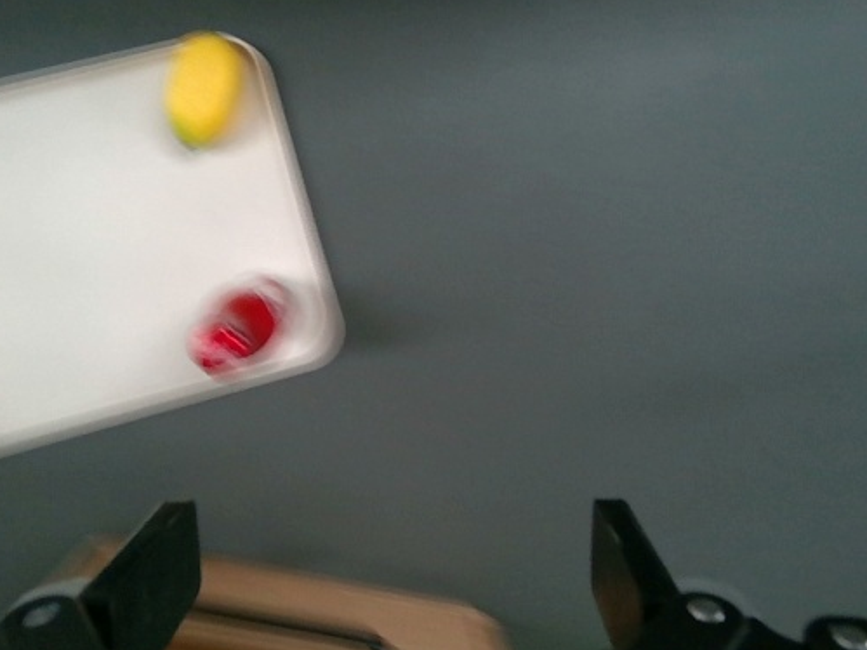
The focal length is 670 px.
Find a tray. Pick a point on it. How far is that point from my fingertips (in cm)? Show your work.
Where the fingertips would meet: at (388, 512), depth ≈ 15.5 cm
Tray: at (73, 282), depth ≈ 53.8 cm
Ahead = object depth − fingertip depth = 53.8 − 15.5 = 38.3 cm
Right of the fingertips ≈ -27.8 cm
Down from the fingertips ≈ -5.3 cm
Straight-line distance = √(ahead² + right² + down²) = √(38.3² + (-27.8)² + (-5.3)²) = 47.6 cm
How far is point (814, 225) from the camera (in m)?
0.587
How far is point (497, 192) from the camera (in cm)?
55.8
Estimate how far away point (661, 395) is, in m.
0.593
